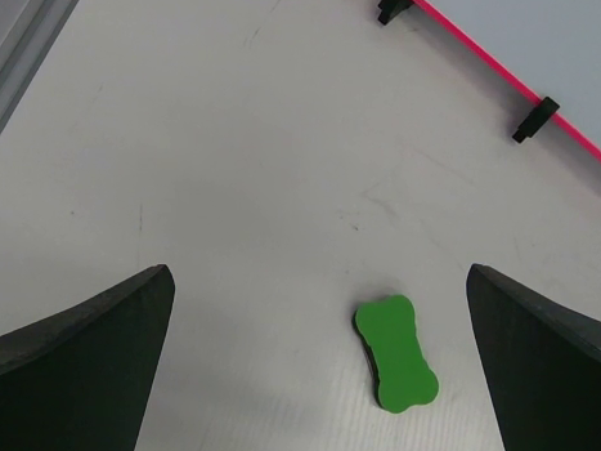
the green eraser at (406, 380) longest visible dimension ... 6.8 cm.
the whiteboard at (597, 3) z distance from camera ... 36.4 cm.
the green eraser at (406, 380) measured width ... 3.3 cm.
